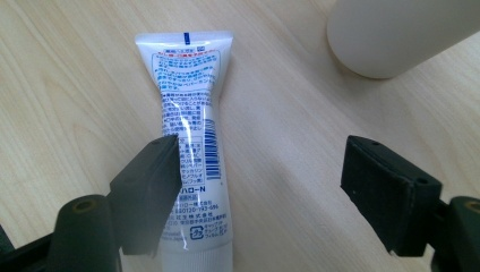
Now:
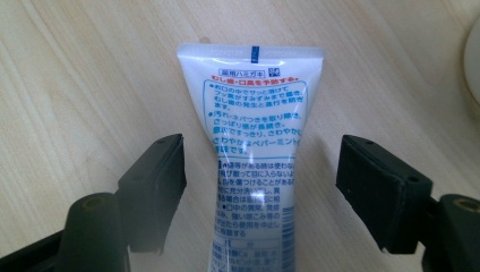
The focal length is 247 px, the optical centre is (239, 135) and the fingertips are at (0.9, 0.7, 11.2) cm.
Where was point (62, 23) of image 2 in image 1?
[54, 33]
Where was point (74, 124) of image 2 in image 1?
[63, 101]
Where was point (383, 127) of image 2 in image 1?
[283, 83]
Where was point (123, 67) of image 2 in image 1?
[100, 59]
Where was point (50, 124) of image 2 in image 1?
[45, 103]
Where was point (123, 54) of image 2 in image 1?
[100, 51]
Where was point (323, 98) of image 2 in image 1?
[241, 68]
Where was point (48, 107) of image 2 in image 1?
[43, 91]
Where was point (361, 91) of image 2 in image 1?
[266, 61]
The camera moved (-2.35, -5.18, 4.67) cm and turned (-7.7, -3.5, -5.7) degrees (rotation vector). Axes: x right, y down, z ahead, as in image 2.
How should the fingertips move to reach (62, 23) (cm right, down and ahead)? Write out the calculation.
Match in image 1: (54, 33)
Lens distortion: small
Corrected for the turn = (54, 33) rotated by (7.7, 3.5, 5.7) degrees = (77, -21)
Parallax in y = -21 - 23 = -44 px
Pixels from centre = -21 - 135 = -156 px
Depth = (focal length · move down - pixels from centre · move ahead) / parallax = (247 · (-5.18) - (-156) · 4.67) / (-44) = (-1279.46 - (-728.52)) / (-44) = -550.94 / (-44) = 12.5 cm
Right of the camera ≈ -9.1 cm
Down from the camera ≈ -5.8 cm
From the fingertips = (right, down, depth) - fingertips = (-9.1, -5.8, 12.5) - (0.9, 0.7, 11.2) = (-10.0, -6.5, 1.3) cm
Between the fingers? no
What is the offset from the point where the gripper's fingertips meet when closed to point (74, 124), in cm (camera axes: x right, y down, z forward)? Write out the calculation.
Match in image 1: (63, 101)
Lens distortion: small
Corrected for the turn = (63, 101) rotated by (7.7, 3.5, 5.7) degrees = (85, 52)
Parallax in y = 52 - 124 = -72 px
Pixels from centre = 52 - 135 = -83 px
Depth = (focal length · move down - pixels from centre · move ahead) / parallax = (247 · (-5.18) - (-83) · 4.67) / (-72) = (-1279.46 - (-387.61)) / (-72) = -891.85 / (-72) = 12.4 cm
Right of the camera = (x - centre x) · depth / focal length = (74 - 239) · 12.4 / 247 = -8.3 cm
Down from the camera = (y - centre y) · depth / focal length = (124 - 135) · 12.4 / 247 = -0.6 cm
From the fingertips = (right, down, depth) - fingertips = (-8.3, -0.6, 12.4) - (0.9, 0.7, 11.2) = (-9.2, -1.3, 1.2) cm
Between the fingers? no
